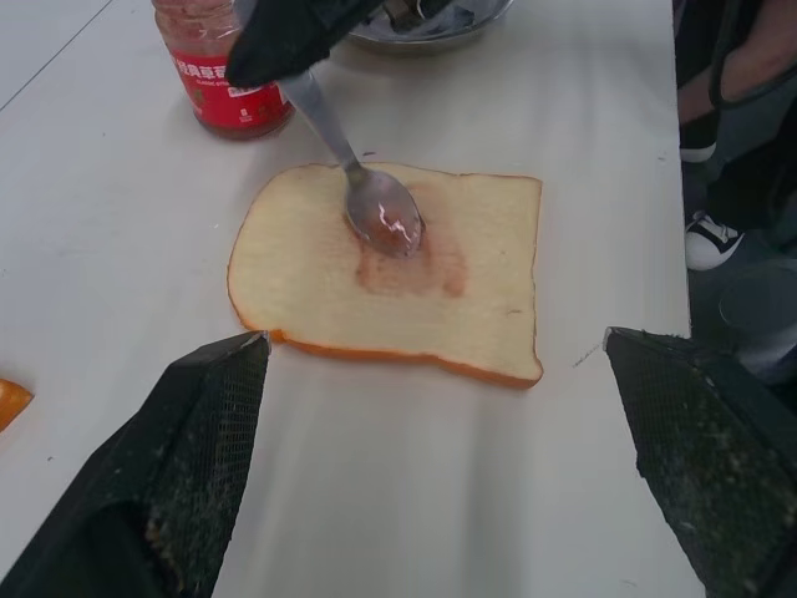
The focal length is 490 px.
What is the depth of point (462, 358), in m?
0.205
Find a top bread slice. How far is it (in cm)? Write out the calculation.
Position in the image: (452, 305)
Endpoints: (232, 254), (533, 283)
Size in pixels = sqrt((533 - 232)^2 + (283 - 254)^2) = 302 px
True size ≈ 14.4 cm
Distance = focal length * true size / size in pixels = 490 * 14.4 / 302 = 23.4 cm
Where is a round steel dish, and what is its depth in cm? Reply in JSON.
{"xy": [463, 21], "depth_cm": 32.3}
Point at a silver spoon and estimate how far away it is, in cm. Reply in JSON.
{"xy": [382, 214], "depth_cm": 22.5}
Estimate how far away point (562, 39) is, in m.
0.329
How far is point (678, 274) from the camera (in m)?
0.237
